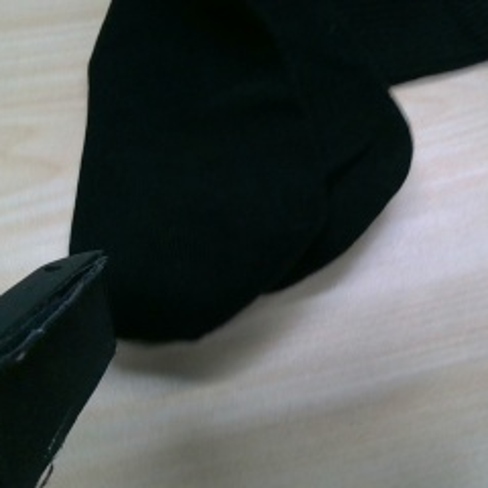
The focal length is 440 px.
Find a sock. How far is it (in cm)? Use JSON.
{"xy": [232, 173], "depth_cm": 15.2}
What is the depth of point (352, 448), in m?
0.117
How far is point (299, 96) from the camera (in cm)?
16.7
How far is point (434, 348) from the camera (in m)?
0.129
